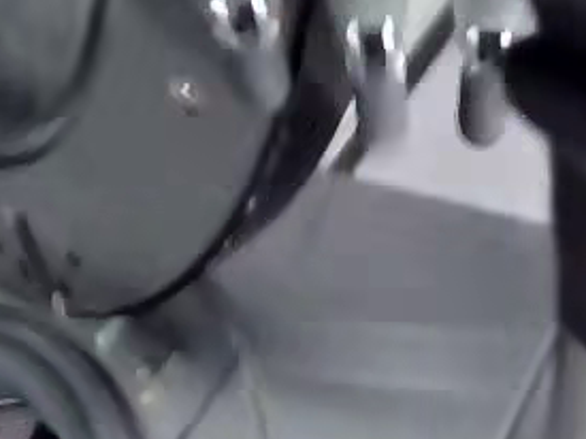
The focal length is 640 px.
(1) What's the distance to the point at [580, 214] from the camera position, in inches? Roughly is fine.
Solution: 2
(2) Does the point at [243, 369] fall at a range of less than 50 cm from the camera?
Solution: Yes
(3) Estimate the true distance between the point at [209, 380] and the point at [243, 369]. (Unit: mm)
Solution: 15
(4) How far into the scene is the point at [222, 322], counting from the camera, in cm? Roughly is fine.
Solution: 30
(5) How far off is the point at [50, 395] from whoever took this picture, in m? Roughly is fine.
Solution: 0.31
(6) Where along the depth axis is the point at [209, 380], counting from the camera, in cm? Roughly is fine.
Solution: 29
